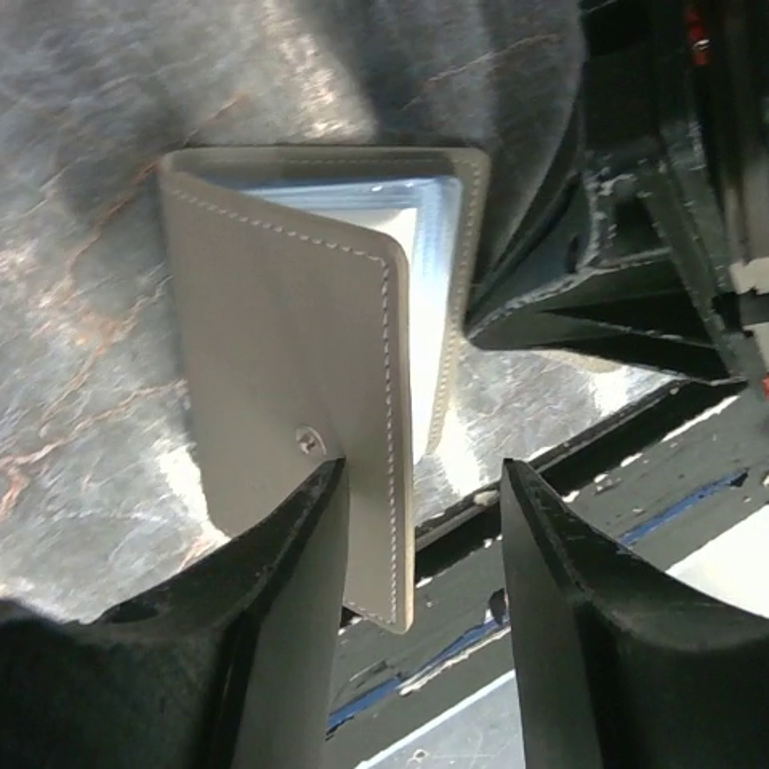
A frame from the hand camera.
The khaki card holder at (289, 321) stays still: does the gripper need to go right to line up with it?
no

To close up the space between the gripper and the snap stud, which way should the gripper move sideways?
left

